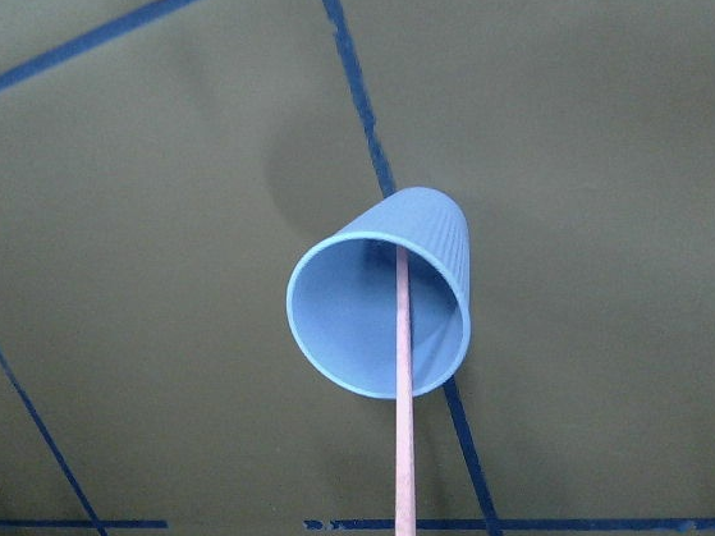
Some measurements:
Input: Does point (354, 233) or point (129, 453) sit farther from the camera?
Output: Point (129, 453).
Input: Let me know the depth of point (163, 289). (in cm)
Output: About 44.0 centimetres.
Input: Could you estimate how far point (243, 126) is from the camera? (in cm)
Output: About 36.4 centimetres.
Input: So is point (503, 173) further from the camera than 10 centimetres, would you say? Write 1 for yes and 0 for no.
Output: 1
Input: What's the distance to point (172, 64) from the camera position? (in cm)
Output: About 36.1 centimetres.
